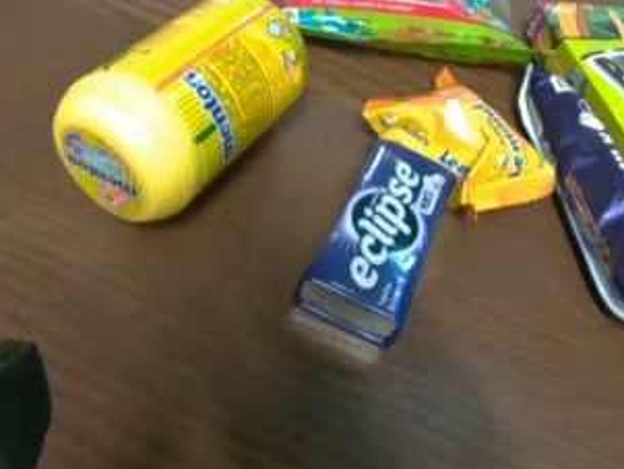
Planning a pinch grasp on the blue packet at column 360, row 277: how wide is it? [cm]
3.4cm
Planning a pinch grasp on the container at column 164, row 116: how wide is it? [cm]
5.3cm
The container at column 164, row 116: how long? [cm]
10.0cm
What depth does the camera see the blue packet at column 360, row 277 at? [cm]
23.6cm
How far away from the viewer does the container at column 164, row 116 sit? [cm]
22.2cm
